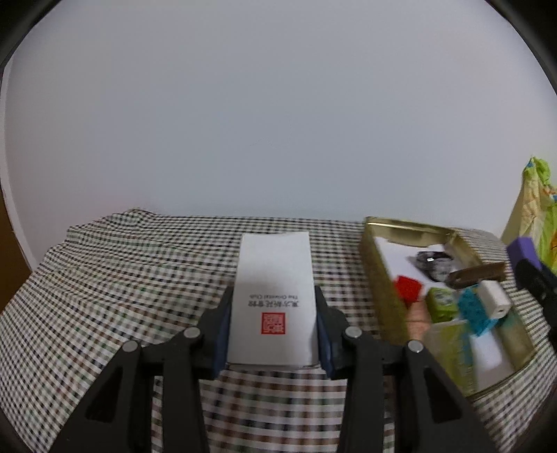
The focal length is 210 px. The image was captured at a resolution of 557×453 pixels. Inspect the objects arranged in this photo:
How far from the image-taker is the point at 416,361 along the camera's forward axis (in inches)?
2.13

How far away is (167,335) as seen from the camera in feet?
0.571

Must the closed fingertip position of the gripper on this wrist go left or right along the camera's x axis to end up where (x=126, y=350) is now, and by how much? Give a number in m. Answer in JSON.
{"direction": "left", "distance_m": 0.056}

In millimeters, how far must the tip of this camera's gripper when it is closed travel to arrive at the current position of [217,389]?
99

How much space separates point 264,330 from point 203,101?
0.372 meters

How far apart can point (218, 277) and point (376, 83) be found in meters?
0.402

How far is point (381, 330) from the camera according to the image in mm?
179

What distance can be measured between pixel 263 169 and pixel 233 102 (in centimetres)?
13.5

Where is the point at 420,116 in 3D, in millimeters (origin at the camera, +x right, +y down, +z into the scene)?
(279, -227, 286)

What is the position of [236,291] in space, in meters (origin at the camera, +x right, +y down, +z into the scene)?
(-0.018, 0.027, 0.099)

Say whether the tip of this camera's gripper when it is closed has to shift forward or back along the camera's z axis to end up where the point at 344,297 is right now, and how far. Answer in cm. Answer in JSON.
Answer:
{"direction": "forward", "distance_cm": 9.9}

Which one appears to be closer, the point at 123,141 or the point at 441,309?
the point at 441,309

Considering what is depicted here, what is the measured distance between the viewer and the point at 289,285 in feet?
0.325

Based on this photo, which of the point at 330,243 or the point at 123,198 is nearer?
the point at 330,243

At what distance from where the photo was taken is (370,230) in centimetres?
26.2

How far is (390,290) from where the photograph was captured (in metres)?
0.177

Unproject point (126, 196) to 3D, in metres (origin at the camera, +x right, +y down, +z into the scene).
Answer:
(-0.335, -0.089, 0.398)

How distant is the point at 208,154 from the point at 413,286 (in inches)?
14.62

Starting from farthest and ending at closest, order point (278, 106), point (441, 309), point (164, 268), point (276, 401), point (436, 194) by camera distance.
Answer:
point (436, 194) > point (278, 106) > point (164, 268) > point (441, 309) > point (276, 401)

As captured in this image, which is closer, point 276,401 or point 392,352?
point 392,352

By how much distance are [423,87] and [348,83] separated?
0.526 ft

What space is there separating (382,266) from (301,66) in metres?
0.326

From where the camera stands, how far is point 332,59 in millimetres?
257

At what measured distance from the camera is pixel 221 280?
249 millimetres

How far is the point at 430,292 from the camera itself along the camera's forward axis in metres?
0.180

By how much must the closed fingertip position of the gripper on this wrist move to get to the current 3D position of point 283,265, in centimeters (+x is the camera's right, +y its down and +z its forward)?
(0.5, -2.0, -2.4)

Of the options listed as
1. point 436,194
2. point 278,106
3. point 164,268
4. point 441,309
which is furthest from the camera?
point 436,194
